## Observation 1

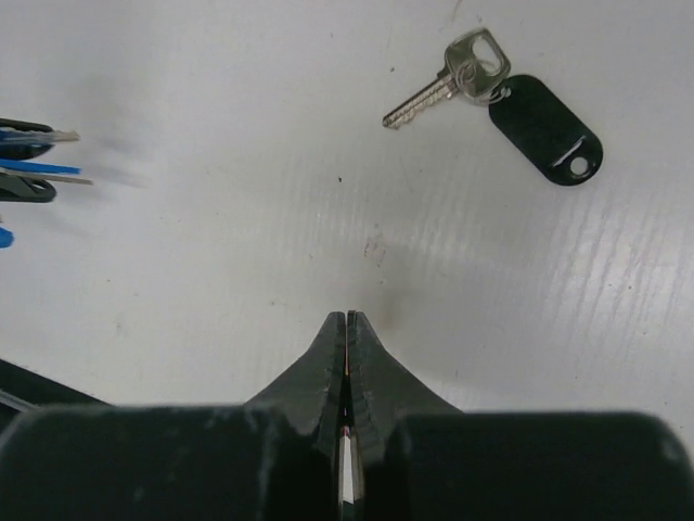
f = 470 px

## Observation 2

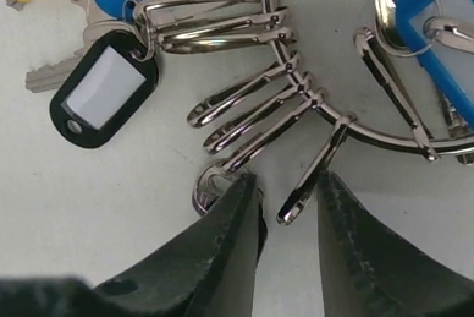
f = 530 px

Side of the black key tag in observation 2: left.
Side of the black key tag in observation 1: right.
